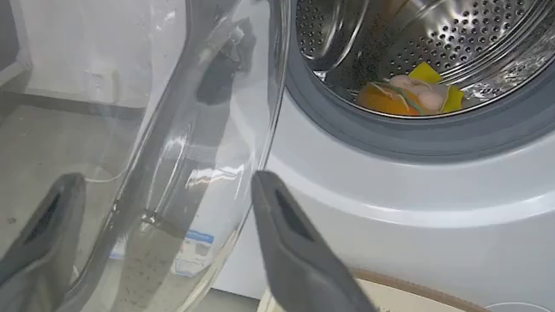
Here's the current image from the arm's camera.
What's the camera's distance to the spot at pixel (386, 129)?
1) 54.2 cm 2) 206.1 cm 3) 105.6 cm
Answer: 1
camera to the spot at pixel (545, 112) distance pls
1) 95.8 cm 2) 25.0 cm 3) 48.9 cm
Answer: 3
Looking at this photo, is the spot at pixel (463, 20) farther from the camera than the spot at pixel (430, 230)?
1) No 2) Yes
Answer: 2
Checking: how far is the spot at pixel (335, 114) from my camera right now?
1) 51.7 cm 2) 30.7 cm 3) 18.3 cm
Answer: 1
